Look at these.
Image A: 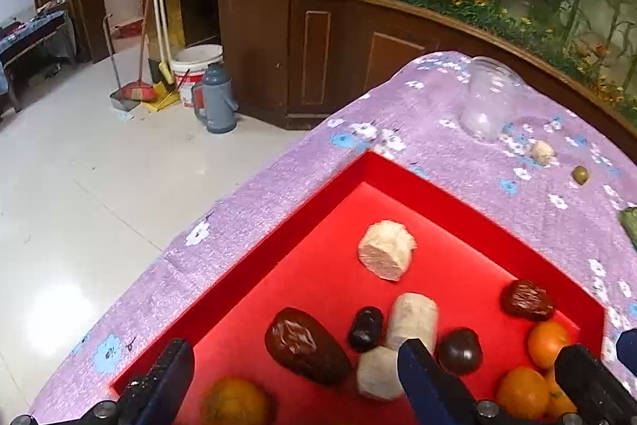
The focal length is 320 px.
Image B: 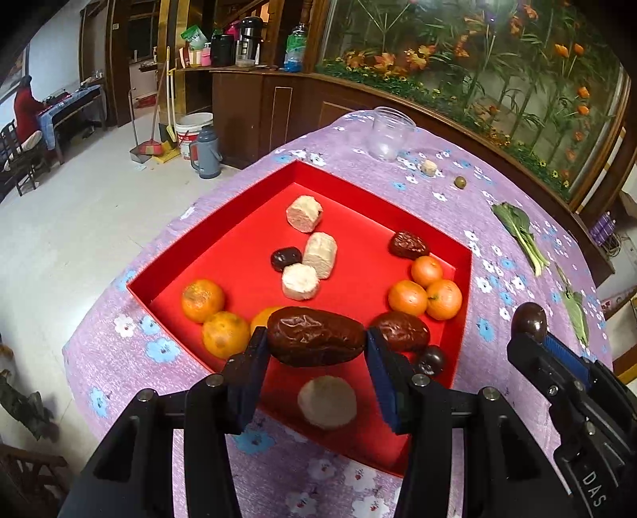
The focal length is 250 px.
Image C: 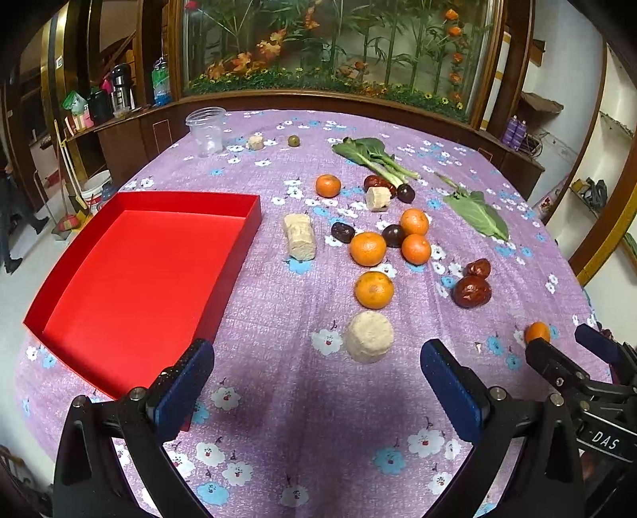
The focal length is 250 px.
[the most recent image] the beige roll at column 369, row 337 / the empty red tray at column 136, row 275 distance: 23.6 centimetres.
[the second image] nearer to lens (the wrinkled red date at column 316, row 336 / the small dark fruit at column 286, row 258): The wrinkled red date.
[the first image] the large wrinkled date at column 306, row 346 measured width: 2.7 centimetres.
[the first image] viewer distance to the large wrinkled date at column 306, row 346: 15.0 centimetres.
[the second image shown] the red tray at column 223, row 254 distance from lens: 21.3 centimetres.
